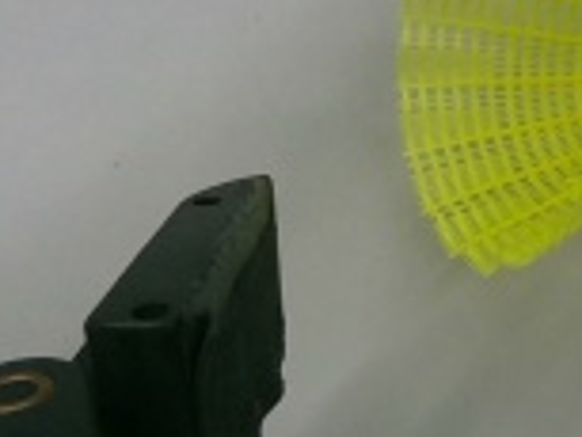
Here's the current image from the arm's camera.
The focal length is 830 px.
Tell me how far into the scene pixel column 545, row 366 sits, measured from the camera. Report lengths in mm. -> 157 millimeters
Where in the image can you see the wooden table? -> Not visible
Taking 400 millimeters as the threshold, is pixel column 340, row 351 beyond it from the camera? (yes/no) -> No
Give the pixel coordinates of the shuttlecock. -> column 561, row 51
